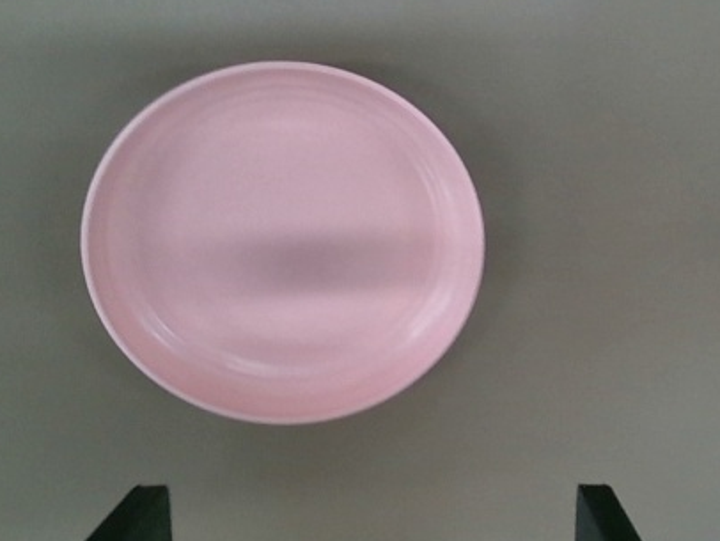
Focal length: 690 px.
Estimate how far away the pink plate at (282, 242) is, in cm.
33.7
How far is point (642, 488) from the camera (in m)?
0.48
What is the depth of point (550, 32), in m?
0.35
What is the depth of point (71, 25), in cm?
31.1
